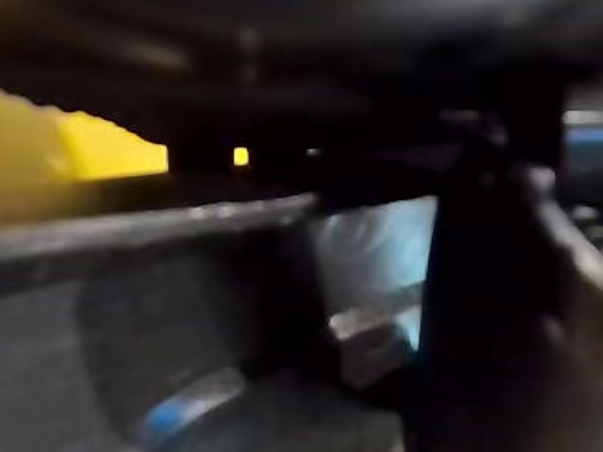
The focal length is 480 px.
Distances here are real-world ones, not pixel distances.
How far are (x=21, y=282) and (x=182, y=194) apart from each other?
24 millimetres

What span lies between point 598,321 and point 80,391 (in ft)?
0.228

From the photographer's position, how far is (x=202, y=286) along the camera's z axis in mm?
75

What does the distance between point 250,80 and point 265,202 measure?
2.2cm

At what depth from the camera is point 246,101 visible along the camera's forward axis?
0.061 m

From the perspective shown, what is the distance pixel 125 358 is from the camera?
7.4cm

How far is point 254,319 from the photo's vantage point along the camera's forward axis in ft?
0.262

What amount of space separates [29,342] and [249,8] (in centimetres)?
5.4

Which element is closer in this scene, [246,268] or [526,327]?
[526,327]

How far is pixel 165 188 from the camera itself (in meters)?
0.077

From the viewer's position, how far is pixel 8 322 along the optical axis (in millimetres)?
67

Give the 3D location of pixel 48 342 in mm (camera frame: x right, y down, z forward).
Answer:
(-36, 16, 69)

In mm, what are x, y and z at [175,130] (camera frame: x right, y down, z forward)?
(-19, -14, 72)

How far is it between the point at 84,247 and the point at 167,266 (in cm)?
1.2

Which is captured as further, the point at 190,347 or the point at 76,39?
the point at 190,347

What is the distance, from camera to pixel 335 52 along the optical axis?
52 mm

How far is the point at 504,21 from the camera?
0.048m

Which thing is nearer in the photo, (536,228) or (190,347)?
(536,228)

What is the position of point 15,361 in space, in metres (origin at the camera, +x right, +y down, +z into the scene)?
(-0.040, 0.019, 0.068)

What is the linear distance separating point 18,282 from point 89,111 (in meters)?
0.025

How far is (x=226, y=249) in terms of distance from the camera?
74mm
